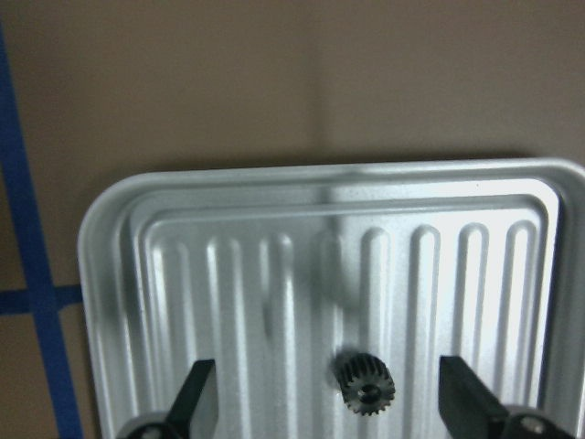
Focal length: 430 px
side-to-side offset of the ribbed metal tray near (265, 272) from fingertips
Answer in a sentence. Measured left/right from the fingertips, the ribbed metal tray near (265, 272) sits 23 millimeters left.
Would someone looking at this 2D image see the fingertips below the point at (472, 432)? No.
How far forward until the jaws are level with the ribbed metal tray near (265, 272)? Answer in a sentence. The approach-axis offset between the TCP and the ribbed metal tray near (265, 272) is 14 millimeters.
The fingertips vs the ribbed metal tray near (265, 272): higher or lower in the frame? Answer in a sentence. In the frame, the fingertips appear lower than the ribbed metal tray near (265, 272).
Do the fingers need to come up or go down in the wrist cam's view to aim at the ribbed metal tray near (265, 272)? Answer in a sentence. In this camera frame, the fingers aim at the ribbed metal tray near (265, 272) once they move up.
